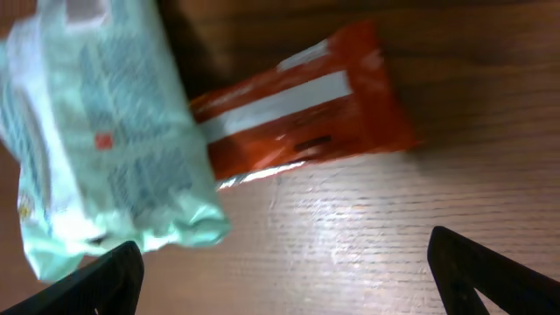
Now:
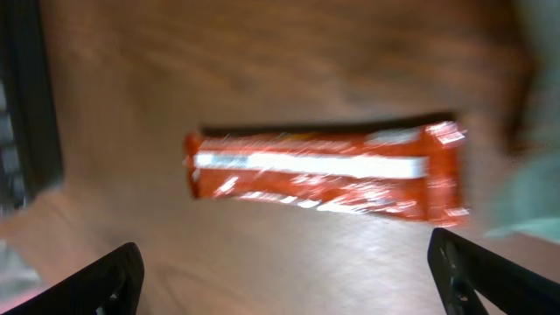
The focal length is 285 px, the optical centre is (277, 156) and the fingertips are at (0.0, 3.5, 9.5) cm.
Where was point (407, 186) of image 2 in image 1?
[340, 111]
